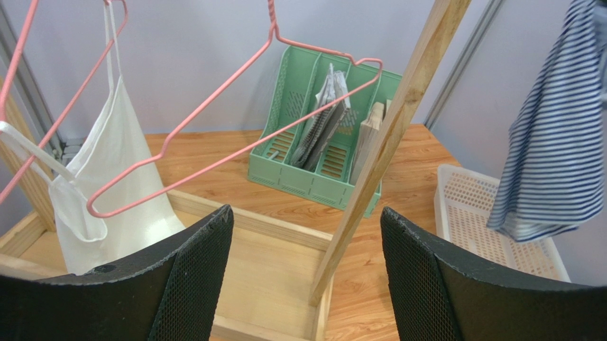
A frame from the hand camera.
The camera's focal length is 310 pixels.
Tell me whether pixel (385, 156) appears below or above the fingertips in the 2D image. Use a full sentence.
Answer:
In the 2D image, pixel (385, 156) is above the fingertips.
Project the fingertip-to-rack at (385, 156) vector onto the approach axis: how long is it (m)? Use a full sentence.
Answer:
The along-axis distance from the fingertips to the rack at (385, 156) works out to 0.15 m.
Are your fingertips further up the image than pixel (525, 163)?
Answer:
No.
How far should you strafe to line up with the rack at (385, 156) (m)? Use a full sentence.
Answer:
In the left-right direction, the rack at (385, 156) is displaced from the claw by 0.08 m right.
